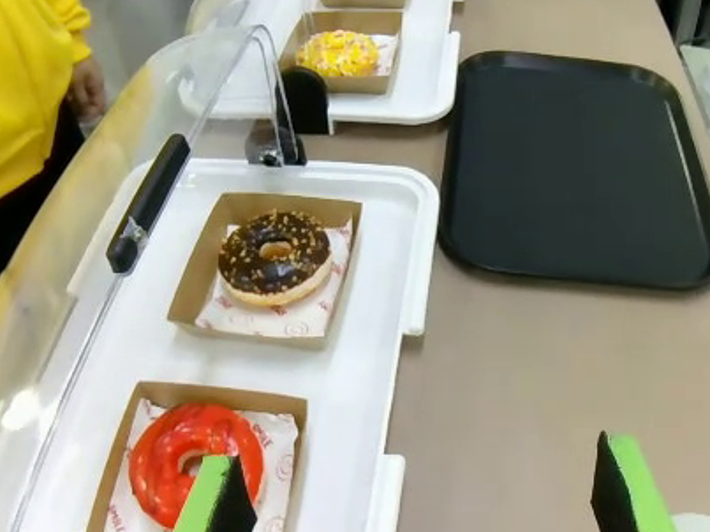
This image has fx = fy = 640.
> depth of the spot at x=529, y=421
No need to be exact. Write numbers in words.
Forty-four centimetres
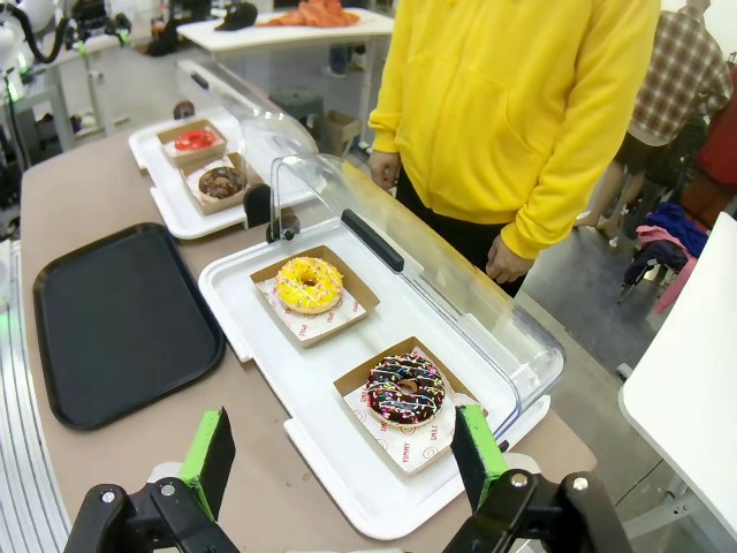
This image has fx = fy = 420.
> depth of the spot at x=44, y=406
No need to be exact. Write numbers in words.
Forty-two centimetres
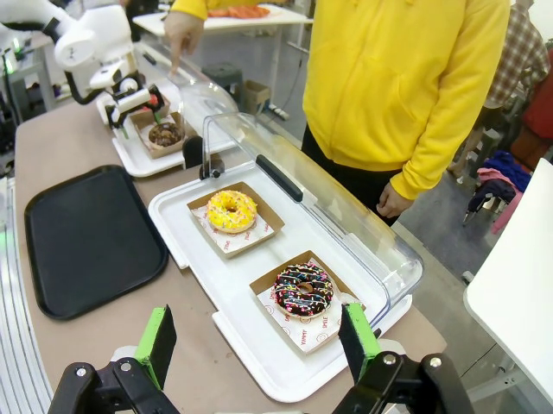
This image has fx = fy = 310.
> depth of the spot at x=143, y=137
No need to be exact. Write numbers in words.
Seventy-five centimetres
